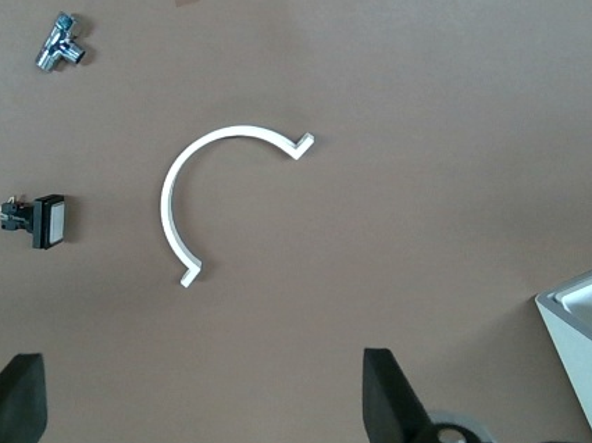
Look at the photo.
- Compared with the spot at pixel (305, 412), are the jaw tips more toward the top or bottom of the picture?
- top
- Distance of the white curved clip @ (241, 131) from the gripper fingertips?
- 38.2 cm
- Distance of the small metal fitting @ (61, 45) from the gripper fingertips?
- 42.5 cm
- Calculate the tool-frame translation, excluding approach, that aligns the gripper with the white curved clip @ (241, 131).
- 1.0 cm to the right, then 5.7 cm up
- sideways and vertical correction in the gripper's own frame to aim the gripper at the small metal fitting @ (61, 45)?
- 16.3 cm to the left, then 14.0 cm up
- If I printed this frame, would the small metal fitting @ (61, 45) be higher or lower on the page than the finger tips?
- higher
